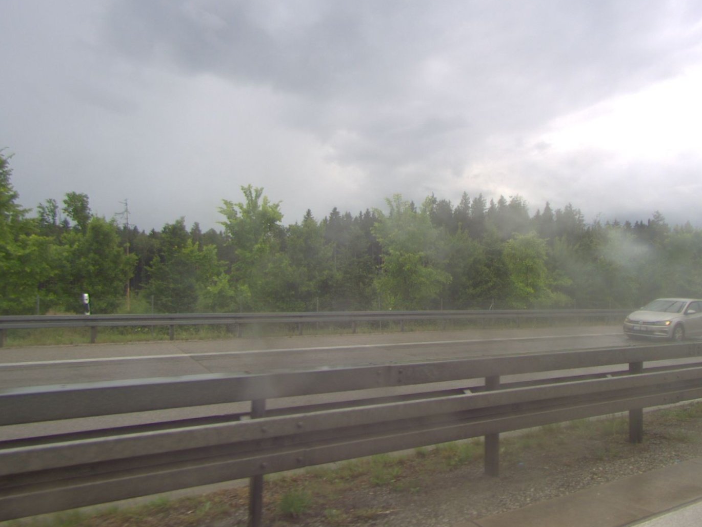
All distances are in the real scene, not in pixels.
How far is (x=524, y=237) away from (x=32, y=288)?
70.5 ft

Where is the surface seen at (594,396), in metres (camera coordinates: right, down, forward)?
(2.10, 1.10, 4.24)

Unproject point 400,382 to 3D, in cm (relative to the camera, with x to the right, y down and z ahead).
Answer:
(36, 82, 362)

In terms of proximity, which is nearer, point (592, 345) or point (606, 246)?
point (592, 345)

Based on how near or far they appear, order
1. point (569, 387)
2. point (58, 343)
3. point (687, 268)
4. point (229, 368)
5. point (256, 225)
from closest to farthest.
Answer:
point (229, 368)
point (569, 387)
point (58, 343)
point (256, 225)
point (687, 268)

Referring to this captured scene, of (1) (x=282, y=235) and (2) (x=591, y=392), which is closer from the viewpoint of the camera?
(2) (x=591, y=392)

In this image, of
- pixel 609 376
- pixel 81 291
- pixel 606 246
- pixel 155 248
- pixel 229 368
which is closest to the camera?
pixel 229 368

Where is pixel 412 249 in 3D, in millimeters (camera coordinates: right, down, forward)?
(2769, -611, 22643)

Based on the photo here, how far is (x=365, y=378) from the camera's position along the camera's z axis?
347 cm

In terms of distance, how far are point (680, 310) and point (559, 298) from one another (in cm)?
893

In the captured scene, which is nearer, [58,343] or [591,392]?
[591,392]

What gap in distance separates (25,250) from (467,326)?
14.9 metres

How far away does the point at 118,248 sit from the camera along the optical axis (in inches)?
686

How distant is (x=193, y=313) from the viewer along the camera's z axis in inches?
591

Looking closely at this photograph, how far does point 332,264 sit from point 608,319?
13.9 meters

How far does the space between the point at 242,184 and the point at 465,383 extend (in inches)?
630

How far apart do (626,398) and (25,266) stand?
1631 centimetres

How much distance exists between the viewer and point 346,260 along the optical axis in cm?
2188

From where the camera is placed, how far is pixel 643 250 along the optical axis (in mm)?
31196

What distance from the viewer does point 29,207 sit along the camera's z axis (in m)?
17.1

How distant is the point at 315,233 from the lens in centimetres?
2054

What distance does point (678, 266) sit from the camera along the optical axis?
3352 cm

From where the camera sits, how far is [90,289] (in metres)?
16.8
